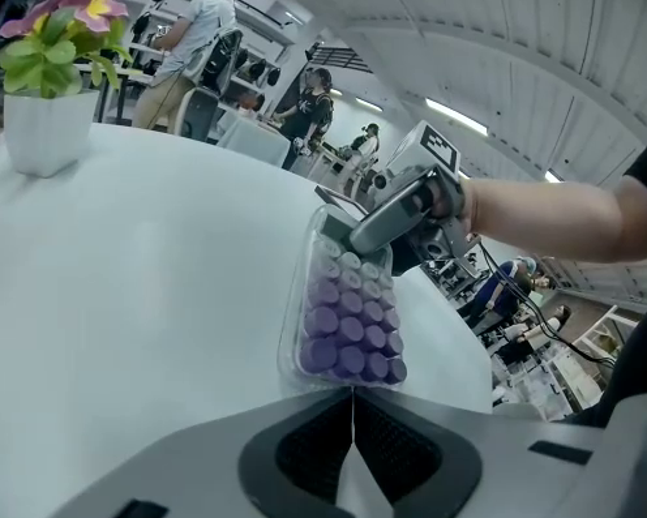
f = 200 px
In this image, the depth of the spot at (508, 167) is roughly 107.2 inches.
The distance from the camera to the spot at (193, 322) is 4.1 inches.
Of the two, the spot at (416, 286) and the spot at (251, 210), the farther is the spot at (416, 286).
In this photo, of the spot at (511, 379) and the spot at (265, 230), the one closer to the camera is the spot at (265, 230).
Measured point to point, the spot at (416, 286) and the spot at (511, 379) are 97.0 inches apart.
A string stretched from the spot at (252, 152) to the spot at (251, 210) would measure 84.1 inches.
